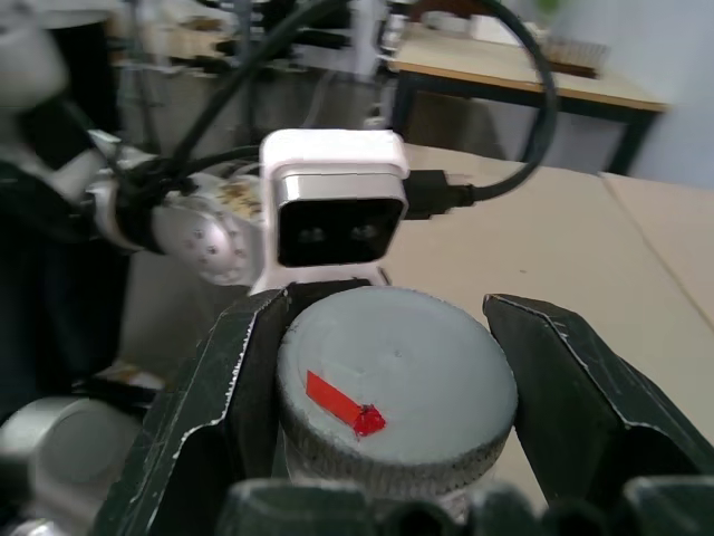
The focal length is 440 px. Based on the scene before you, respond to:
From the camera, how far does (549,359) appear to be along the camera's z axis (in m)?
0.07

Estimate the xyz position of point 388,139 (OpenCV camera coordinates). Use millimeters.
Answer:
(12, -42, 146)

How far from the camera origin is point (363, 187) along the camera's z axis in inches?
5.58

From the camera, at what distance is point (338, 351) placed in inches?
3.29

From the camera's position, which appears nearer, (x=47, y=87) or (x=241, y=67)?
(x=241, y=67)

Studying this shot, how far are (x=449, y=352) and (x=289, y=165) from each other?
0.08m

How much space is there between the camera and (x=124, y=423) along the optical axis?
0.38 meters

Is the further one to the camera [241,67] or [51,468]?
[51,468]

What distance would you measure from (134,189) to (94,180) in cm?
4.2

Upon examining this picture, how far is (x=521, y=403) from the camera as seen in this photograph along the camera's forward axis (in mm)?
84

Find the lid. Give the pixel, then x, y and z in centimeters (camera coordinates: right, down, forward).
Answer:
(395, 385), at (0.8, 2.2, 7.9)

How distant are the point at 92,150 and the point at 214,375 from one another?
0.29 meters

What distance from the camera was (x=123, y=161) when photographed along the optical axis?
0.921 ft

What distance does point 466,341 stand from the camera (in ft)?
0.29

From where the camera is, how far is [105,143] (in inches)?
11.29

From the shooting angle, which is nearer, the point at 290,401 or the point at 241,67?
the point at 290,401

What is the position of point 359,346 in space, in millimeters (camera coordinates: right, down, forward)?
(1, 16, 85)

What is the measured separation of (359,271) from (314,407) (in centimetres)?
10.7
